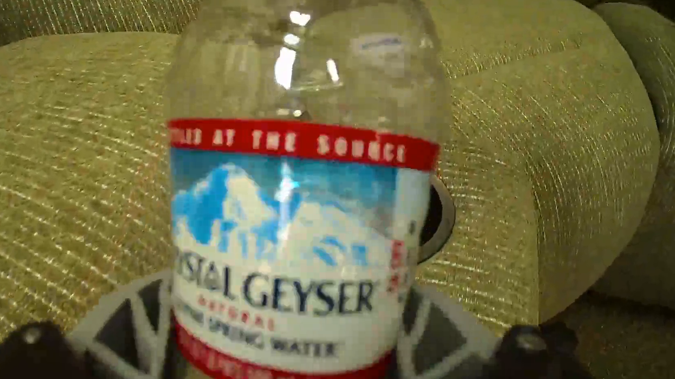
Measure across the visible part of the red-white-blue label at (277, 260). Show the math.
Actual size ≈ 5.0 cm
Endpoints: (176, 251), (412, 274)
Apparent size = √((412 − 176)² + (274 − 251)²) = 237 px
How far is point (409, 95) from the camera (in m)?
0.083
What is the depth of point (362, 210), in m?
0.073
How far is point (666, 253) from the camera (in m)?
0.508
